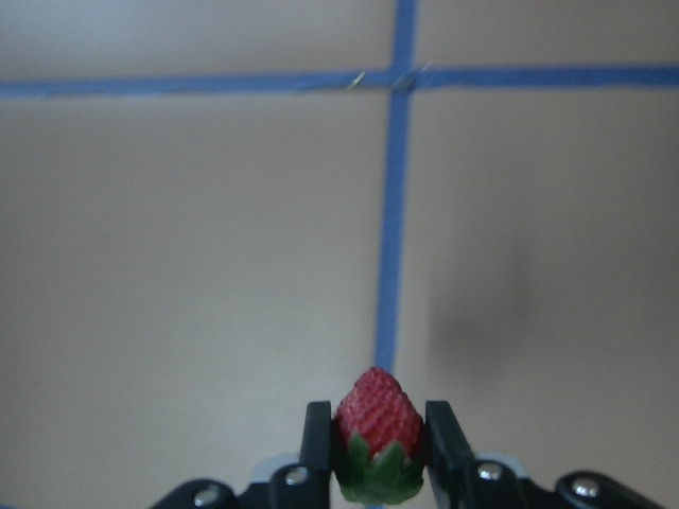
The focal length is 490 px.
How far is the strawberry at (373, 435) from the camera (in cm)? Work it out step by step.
Actual size ≈ 2.4 cm
Opposite edges: (336, 435), (421, 435)
Size in the image = 421 - 336 = 85 px
Depth = focal length * actual size / size in the image = 490 * 2.4 / 85 = 13.8 cm
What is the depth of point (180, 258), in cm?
23.9
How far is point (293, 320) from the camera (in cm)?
22.5
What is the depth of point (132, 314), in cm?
24.5
